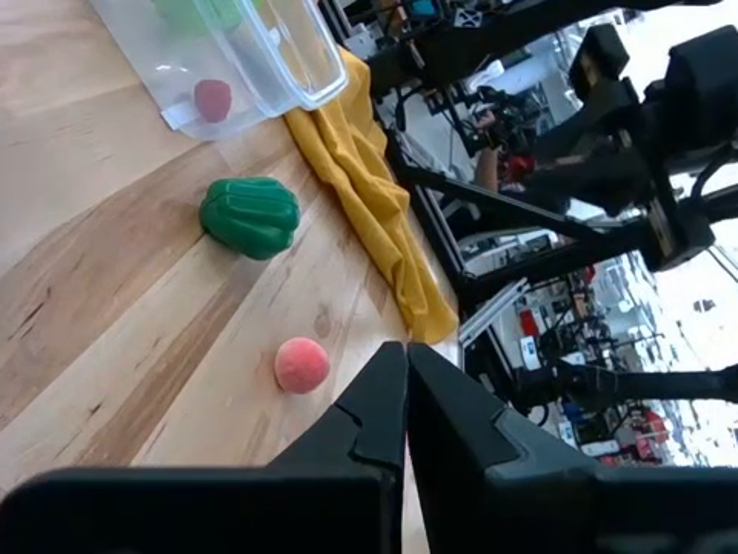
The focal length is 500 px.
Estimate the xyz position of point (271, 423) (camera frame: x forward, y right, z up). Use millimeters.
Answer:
(286, -56, -85)

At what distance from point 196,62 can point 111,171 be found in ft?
0.243

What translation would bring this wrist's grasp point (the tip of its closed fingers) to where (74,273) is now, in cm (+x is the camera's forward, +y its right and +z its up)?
(9.3, -13.0, 2.2)

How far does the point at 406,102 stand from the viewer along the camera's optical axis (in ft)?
2.436

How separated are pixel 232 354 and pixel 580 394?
73.4 centimetres

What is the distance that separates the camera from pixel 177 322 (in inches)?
9.69

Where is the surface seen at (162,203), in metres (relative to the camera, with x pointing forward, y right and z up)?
(0.263, -0.110, 0.039)

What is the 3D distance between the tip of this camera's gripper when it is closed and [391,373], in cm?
2.3

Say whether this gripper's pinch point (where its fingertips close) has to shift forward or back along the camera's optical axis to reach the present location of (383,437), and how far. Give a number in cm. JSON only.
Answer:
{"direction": "back", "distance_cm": 4.5}

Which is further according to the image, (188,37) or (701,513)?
(188,37)

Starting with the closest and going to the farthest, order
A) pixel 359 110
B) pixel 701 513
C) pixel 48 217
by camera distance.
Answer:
pixel 701 513 < pixel 48 217 < pixel 359 110

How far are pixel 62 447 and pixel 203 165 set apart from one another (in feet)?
0.612

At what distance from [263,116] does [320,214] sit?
179mm

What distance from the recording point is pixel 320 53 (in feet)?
1.108

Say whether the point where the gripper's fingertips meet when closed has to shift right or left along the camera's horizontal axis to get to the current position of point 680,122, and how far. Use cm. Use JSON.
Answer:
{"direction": "right", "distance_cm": 21.2}

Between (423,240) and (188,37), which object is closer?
(188,37)

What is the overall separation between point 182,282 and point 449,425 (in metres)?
0.217

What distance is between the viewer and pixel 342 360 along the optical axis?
39.4 centimetres

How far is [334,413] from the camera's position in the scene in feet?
0.235

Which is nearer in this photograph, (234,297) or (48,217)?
(48,217)

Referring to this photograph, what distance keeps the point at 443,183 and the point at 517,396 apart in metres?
0.441

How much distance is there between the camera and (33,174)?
19.9 centimetres

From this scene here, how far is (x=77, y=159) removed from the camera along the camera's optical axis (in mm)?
222

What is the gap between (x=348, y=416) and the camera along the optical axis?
70 millimetres

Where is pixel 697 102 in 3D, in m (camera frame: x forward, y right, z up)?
(0.332, 0.220, 0.117)

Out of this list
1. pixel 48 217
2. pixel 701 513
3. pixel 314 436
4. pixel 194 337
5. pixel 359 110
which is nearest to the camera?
pixel 701 513

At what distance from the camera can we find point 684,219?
34.6 cm
